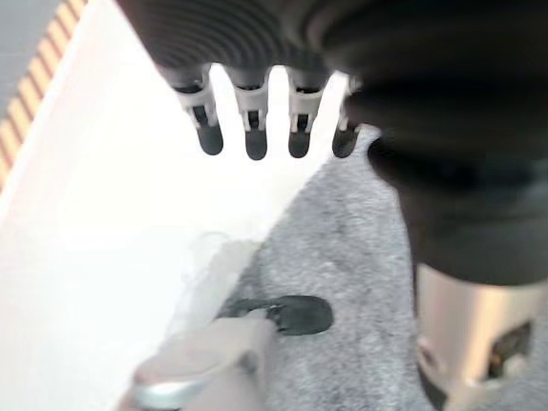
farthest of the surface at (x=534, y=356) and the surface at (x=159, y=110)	the surface at (x=159, y=110)
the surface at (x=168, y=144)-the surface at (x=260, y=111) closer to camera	the surface at (x=260, y=111)
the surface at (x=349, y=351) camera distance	0.526 metres
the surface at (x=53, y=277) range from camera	0.608 metres
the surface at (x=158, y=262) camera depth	0.599 metres
